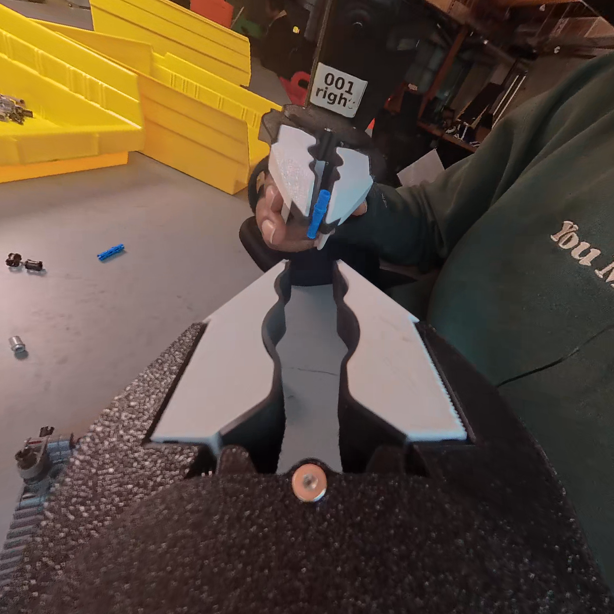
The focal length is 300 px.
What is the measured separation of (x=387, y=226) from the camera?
1.093ft

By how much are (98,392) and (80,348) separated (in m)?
0.04

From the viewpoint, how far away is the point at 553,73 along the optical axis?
163.50 inches

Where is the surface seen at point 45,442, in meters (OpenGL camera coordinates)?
(-0.114, -0.059, -0.137)

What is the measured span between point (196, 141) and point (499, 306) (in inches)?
15.66

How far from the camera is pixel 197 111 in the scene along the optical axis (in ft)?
1.17

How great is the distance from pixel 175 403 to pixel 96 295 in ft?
0.67

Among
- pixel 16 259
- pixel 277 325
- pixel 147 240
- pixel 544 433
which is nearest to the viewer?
pixel 277 325

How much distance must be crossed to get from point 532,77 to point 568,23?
2.200ft

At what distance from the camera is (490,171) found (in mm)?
305

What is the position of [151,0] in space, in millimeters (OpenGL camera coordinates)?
(-276, 550, -518)

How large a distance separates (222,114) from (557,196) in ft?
1.16

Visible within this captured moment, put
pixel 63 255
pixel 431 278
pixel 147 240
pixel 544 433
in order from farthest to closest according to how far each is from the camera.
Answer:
pixel 431 278 → pixel 147 240 → pixel 63 255 → pixel 544 433

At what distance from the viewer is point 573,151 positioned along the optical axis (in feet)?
0.72

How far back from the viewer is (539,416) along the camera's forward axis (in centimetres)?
17.9

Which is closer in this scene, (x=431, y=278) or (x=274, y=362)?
(x=274, y=362)

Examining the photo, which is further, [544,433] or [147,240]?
[147,240]

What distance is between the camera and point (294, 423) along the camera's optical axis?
8.18 inches

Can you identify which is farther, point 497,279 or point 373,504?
point 497,279

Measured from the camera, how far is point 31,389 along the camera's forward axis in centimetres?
17.1

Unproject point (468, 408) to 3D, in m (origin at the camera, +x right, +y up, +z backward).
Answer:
(0.038, -0.024, -0.069)

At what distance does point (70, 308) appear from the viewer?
21.4 centimetres

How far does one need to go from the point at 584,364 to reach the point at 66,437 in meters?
0.27
